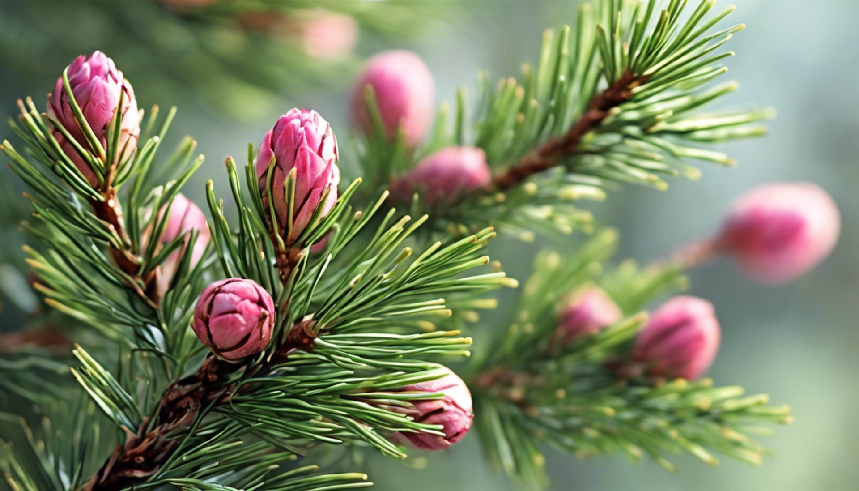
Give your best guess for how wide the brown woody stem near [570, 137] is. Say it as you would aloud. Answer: Three millimetres.
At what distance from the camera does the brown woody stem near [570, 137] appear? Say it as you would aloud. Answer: One hundred seventy-four millimetres.
